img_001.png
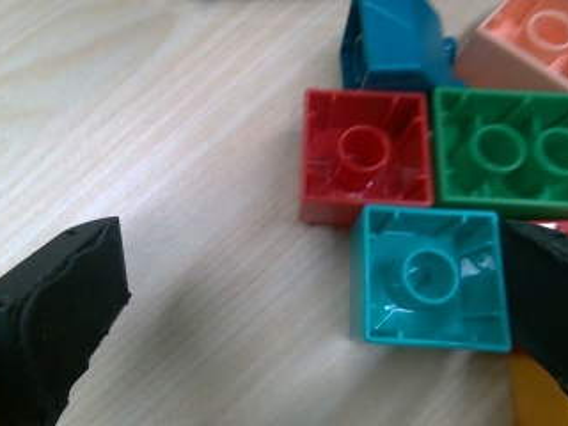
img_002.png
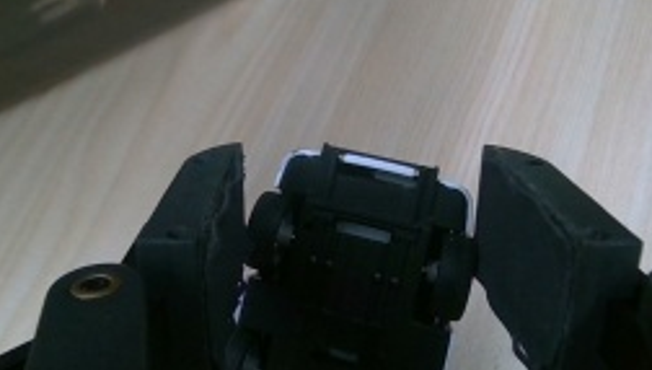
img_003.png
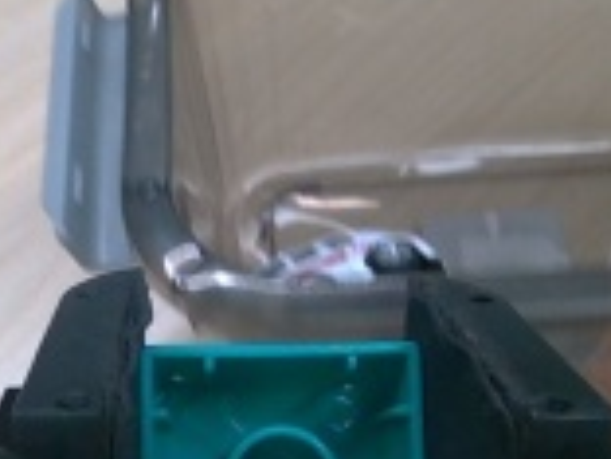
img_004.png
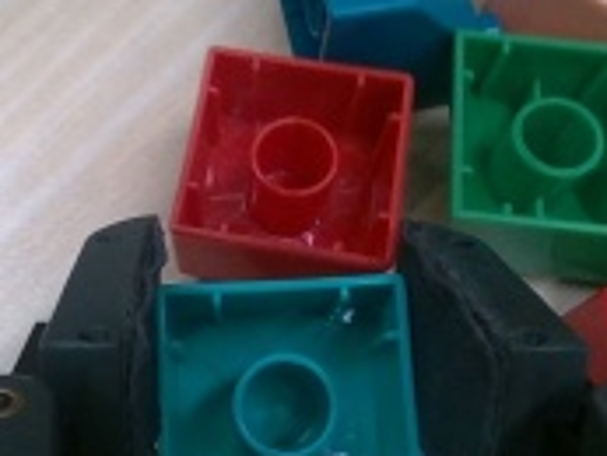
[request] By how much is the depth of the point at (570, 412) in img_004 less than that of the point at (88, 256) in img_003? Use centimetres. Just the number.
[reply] 11.6
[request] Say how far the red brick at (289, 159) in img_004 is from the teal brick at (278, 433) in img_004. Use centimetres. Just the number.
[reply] 3.4
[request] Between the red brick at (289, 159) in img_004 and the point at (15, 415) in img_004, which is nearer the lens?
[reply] point at (15, 415) in img_004
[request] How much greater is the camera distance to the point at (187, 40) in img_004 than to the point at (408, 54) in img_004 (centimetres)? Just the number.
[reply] 2.7
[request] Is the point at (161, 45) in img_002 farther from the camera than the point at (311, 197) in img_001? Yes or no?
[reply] Yes.
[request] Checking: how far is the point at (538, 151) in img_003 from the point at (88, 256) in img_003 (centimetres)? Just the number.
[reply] 21.9
